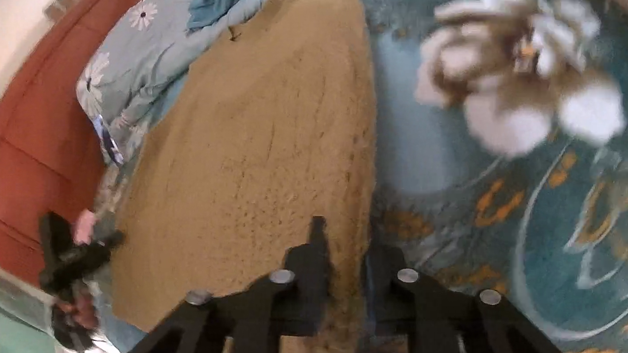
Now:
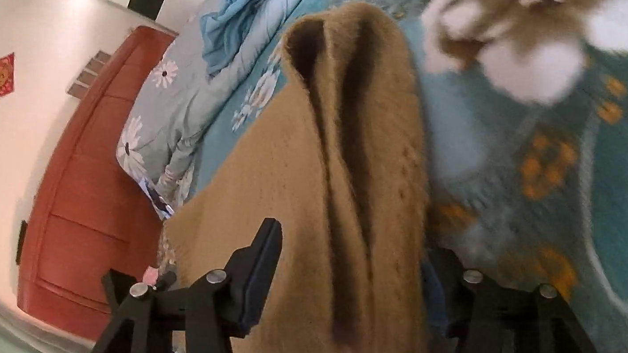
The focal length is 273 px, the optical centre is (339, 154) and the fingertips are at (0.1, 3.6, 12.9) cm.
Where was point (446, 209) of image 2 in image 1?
[405, 215]
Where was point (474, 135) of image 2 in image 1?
[445, 165]
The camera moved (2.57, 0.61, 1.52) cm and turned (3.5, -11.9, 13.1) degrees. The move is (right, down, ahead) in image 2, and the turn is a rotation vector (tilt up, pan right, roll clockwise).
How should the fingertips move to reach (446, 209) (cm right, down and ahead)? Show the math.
Match in image 1: (405, 215)
Lens distortion: small
With the camera's turn undone = (405, 215) rotated by (-3.5, 11.9, -13.1) degrees = (486, 213)
Parallax in x = 486 - 446 = 40 px
Pixels from centre = 486 - 339 = 147 px
Depth = (focal length × move right - pixels from centre × move ahead) / parallax = (273 × 2.57 - 147 × 1.52) / 40 = (701.61 - 223.44) / 40 = 478.17 / 40 = 12.0 cm
Right of the camera ≈ 5.0 cm
Down from the camera ≈ 2.6 cm
From the fingertips = (right, down, depth) - fingertips = (5.0, 2.6, 12.0) - (0.1, 3.6, 12.9) = (4.9, -1.0, -0.9) cm
Would the fingertips close on that exact spot? maybe
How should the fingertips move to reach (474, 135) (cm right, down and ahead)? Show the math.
Match in image 1: (445, 165)
Lens distortion: too large to triangulate
Depth by eye ≈ 11.1 cm
Right of the camera ≈ 6.0 cm
Down from the camera ≈ -0.8 cm
From the fingertips = (right, down, depth) - fingertips = (6.0, -0.8, 11.1) - (0.1, 3.6, 12.9) = (5.9, -4.4, -1.8) cm
Would the fingertips close on that exact spot? no
